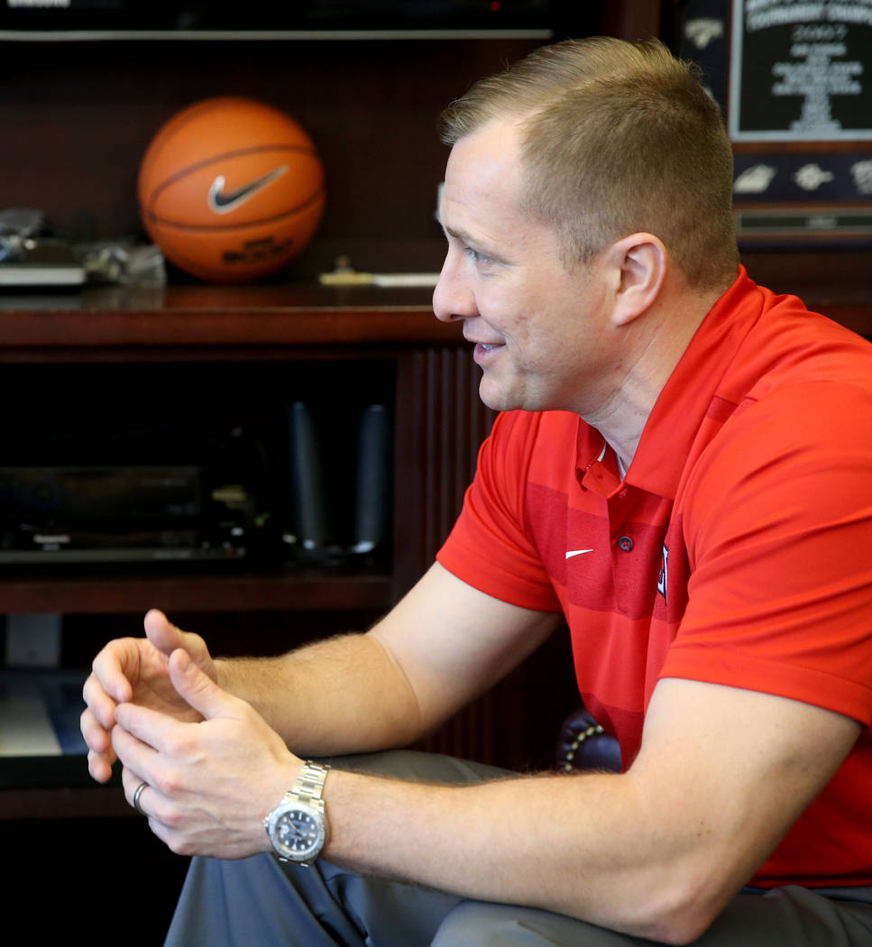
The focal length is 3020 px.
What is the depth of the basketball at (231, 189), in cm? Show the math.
Edge pixels: (136, 189), (325, 189)
True span ≈ 17.9 cm
Span in the image = 325 − 136 = 189 px
Depth = focal length × true span / span in the image = 3020 × 17.9 / 189 = 286.0 cm
